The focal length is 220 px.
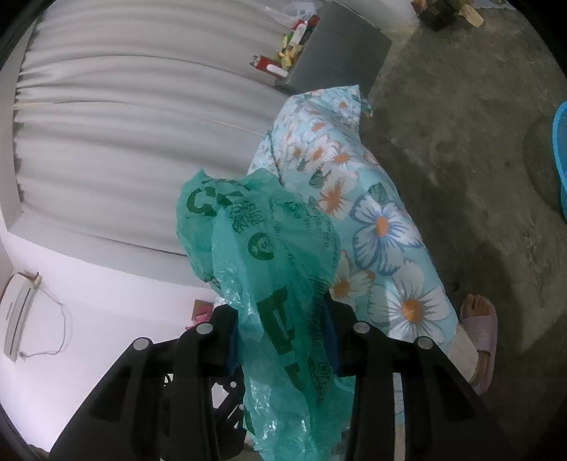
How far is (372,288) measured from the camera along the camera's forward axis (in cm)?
16.1

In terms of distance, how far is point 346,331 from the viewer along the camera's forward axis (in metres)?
0.078

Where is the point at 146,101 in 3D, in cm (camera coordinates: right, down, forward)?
(-75.0, -73.8, 87.8)

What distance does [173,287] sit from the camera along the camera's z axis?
1.428m

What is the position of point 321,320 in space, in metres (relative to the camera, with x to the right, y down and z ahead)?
(0.019, 0.040, 0.097)

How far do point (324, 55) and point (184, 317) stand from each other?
205.5 cm

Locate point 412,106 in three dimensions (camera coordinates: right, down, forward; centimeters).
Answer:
(53.0, -51.8, 65.2)

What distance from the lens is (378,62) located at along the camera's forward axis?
2.610 ft

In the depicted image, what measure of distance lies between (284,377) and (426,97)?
95.9cm

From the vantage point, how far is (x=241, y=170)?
4.456 feet

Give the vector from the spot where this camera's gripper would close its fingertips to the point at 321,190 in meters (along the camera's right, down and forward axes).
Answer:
(0.047, -0.090, 0.129)

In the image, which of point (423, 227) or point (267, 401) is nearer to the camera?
point (267, 401)

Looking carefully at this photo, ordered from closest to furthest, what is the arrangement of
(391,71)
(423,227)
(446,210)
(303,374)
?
(303,374) < (446,210) < (423,227) < (391,71)

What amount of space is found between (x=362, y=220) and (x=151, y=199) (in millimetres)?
1485

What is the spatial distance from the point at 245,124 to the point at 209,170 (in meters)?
0.380

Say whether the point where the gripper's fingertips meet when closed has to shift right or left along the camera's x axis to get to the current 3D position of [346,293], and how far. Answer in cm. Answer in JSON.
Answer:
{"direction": "right", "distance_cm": 5.7}

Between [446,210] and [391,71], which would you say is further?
[391,71]

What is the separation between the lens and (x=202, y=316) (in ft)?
4.956

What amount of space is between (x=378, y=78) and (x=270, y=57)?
610mm

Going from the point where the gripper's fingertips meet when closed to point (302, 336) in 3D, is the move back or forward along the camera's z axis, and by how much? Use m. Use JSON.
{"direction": "back", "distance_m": 0.038}

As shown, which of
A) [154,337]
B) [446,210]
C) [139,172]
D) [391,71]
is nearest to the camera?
[446,210]

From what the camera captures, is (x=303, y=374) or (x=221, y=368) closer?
(x=221, y=368)

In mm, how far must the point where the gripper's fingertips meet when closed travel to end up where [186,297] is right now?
1626

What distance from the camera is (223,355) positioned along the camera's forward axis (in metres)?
0.068

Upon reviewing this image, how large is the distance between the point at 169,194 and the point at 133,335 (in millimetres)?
1266

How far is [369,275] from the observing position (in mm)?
168

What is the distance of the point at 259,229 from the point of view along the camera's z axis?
97 millimetres
